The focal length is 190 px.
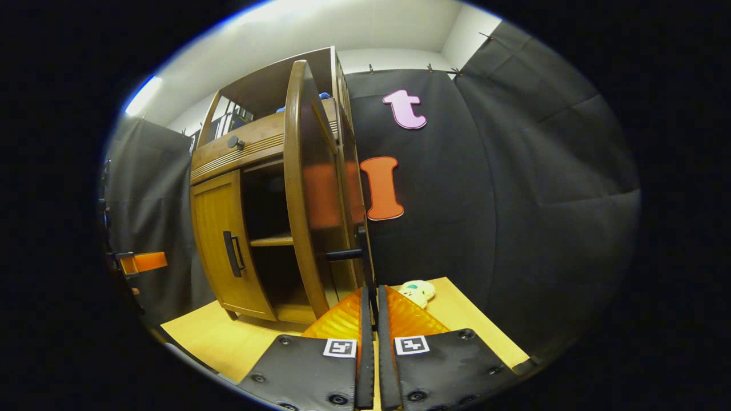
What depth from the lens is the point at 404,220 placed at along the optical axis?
867 millimetres

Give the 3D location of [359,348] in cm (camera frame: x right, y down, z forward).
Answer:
(-0.4, 7.4, 6.3)

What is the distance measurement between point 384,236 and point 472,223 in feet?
1.513

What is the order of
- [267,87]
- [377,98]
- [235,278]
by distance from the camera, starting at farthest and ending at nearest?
1. [377,98]
2. [267,87]
3. [235,278]

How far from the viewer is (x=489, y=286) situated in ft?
2.559

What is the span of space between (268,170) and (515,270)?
43.83 inches

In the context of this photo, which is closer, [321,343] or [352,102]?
[321,343]

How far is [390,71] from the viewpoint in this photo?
2.911ft

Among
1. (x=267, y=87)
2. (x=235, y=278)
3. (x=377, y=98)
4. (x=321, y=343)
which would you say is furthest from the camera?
(x=377, y=98)

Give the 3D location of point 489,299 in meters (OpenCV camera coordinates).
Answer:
(0.698, 0.589, 0.760)

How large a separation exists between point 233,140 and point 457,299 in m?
0.961

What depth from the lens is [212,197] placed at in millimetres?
411

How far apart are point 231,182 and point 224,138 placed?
0.193 m

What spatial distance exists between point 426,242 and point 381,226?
0.801ft

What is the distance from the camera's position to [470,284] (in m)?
0.812

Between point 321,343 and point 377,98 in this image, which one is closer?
point 321,343

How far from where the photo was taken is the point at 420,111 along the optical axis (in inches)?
33.41

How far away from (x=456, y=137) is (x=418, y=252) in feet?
2.368

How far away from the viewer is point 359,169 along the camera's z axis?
2.733 feet

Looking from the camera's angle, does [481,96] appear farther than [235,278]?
Yes

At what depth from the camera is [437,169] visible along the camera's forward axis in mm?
845

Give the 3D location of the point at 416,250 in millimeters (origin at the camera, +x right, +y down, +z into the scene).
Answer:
(239, 232, 865)

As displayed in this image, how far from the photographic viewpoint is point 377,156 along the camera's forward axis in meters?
0.863
